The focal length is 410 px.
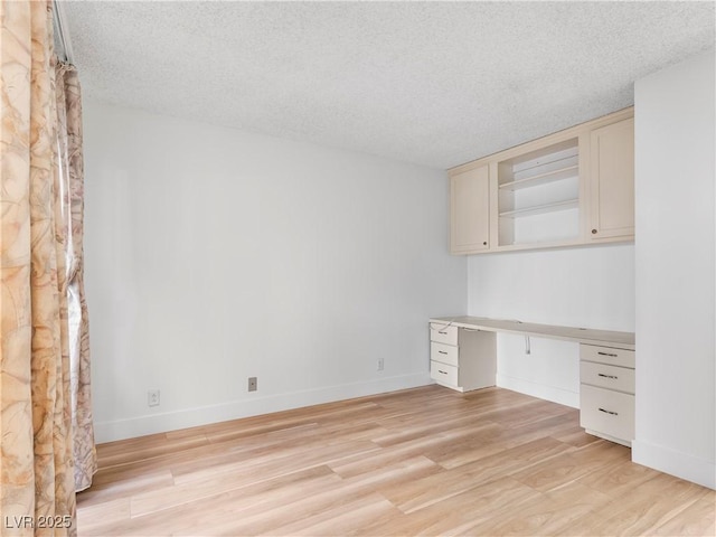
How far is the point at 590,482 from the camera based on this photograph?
236 cm

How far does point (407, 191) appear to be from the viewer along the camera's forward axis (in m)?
4.45

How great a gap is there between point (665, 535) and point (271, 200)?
3.36 metres

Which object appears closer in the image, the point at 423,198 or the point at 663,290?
the point at 663,290

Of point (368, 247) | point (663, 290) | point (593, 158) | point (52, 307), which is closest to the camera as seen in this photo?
point (52, 307)

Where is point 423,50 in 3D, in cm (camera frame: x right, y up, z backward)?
(37, 122, -227)

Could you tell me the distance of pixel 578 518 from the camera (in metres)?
2.01

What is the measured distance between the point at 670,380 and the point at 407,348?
2.39 meters

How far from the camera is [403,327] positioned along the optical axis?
439 cm

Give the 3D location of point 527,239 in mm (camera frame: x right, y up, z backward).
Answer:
(1732, 292, -4156)

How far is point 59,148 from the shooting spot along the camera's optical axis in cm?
213

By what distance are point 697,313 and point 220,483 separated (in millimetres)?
2912

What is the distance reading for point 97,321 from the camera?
115 inches

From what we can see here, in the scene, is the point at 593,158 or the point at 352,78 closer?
the point at 352,78

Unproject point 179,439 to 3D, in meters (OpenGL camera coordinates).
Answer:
(-1.32, -1.26, -3.01)

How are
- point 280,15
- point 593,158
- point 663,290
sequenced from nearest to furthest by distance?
point 280,15 → point 663,290 → point 593,158

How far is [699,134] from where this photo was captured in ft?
7.66

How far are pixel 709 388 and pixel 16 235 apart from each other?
3.17 metres

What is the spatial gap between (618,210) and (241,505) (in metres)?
3.22

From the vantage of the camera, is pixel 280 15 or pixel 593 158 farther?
pixel 593 158

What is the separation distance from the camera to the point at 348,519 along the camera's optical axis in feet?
6.60

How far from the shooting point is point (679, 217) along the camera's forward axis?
2.41m

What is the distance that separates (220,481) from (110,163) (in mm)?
2331
